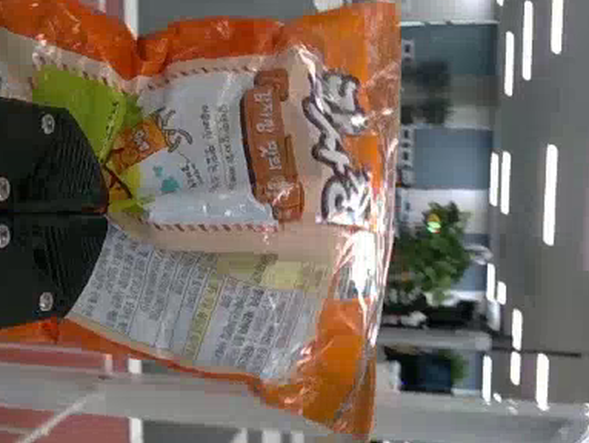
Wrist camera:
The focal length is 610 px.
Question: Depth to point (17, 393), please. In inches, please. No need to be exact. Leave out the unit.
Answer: 11

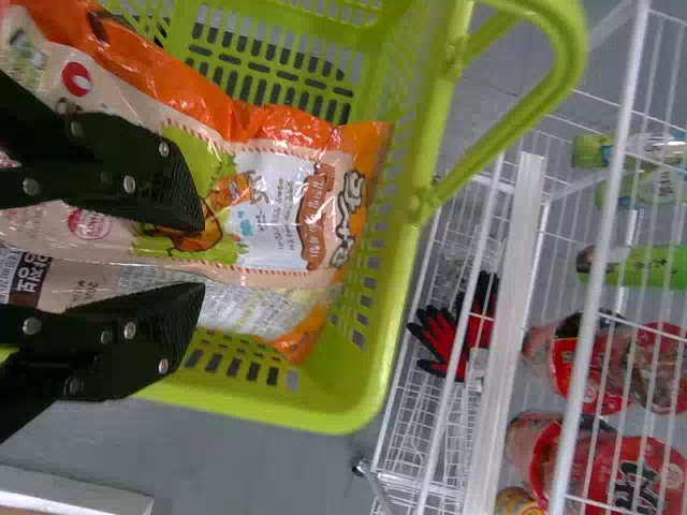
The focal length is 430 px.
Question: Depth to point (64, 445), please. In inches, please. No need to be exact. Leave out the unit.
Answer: 34

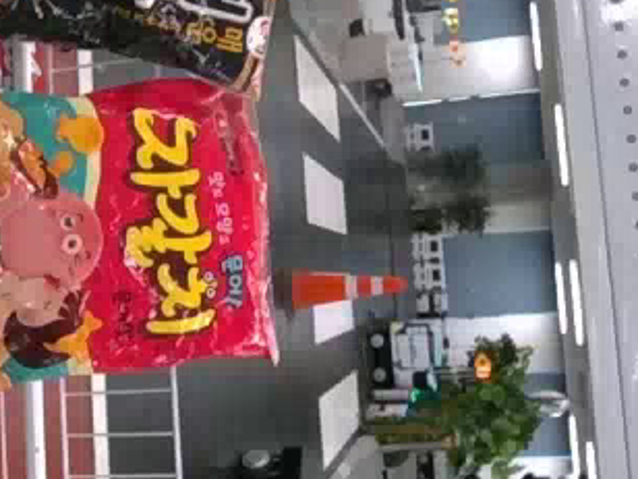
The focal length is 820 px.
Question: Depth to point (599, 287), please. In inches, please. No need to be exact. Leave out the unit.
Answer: 18

